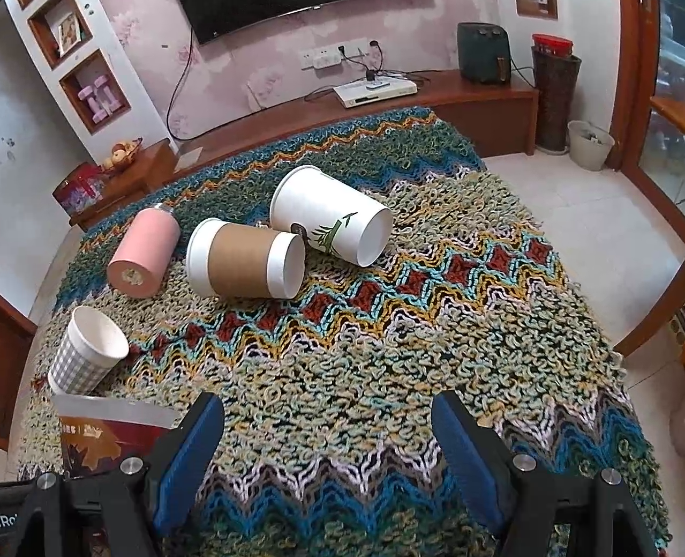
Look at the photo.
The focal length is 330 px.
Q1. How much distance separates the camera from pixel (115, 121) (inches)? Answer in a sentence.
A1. Seen from the camera, pixel (115, 121) lies at a depth of 47.3 inches.

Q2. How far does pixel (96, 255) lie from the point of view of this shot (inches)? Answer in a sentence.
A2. Measured from the camera, pixel (96, 255) is 16.8 inches away.

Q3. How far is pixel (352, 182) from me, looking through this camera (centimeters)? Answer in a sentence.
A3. Relative to the camera, pixel (352, 182) sits at a depth of 36.3 centimeters.

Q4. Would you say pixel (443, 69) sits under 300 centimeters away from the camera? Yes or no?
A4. yes

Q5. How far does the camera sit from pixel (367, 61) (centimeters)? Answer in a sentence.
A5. Pixel (367, 61) sits 135.6 centimeters from the camera.

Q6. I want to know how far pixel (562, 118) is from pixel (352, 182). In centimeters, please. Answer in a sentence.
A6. As the crow flies, pixel (562, 118) to pixel (352, 182) is 154.8 centimeters.

